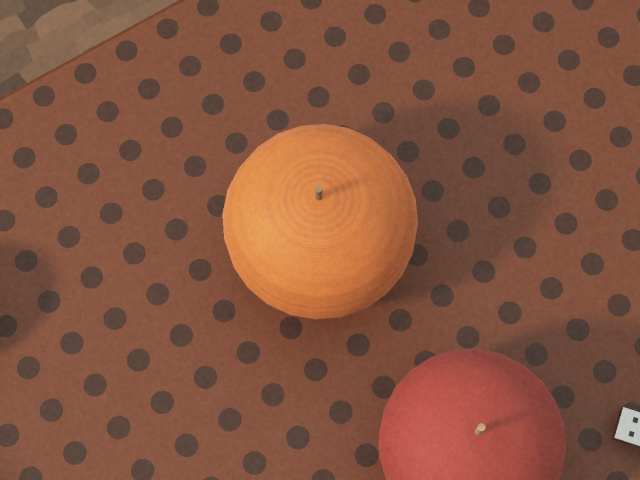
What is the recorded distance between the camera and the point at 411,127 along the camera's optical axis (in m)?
0.588

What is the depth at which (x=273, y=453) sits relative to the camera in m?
0.558

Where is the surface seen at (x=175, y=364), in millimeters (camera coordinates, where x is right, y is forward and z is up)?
(-54, 566, -46)

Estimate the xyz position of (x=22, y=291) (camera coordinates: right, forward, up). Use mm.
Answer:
(-112, 574, -19)

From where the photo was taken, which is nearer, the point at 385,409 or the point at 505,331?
the point at 385,409

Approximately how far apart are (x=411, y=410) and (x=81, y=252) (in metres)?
0.148

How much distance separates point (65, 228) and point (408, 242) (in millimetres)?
137

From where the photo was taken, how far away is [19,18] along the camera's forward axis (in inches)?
55.88

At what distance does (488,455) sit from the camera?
49.8cm

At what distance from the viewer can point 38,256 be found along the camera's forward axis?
22.73 inches

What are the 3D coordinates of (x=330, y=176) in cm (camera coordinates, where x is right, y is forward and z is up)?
(0.4, 51.7, 2.2)

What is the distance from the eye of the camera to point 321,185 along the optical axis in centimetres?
51.6

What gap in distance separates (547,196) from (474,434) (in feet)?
0.393

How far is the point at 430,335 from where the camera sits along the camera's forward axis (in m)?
0.568

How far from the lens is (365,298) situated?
0.531 meters

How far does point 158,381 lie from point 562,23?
8.26 inches

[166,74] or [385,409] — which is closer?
[385,409]

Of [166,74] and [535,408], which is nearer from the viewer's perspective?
[535,408]

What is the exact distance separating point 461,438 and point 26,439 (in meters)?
0.166

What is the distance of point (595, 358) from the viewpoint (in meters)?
0.565

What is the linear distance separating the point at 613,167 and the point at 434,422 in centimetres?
14.0
